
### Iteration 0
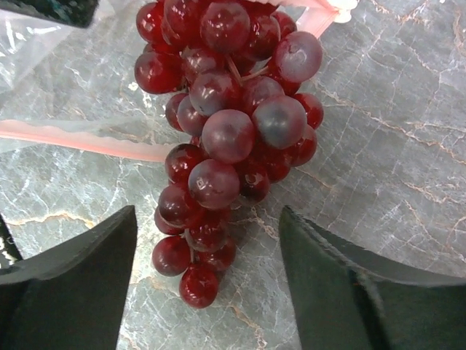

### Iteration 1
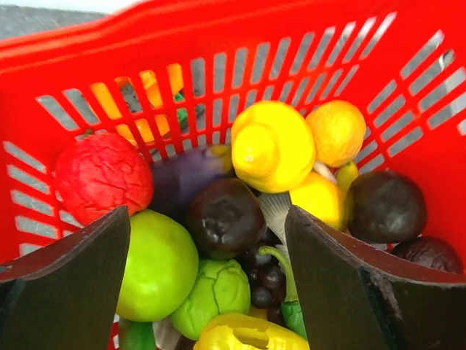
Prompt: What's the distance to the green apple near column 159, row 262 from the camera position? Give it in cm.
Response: about 20.8 cm

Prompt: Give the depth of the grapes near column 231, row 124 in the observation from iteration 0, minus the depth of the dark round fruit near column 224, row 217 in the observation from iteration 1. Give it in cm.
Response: -12.2 cm

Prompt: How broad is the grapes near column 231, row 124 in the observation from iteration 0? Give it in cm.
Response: about 1.9 cm

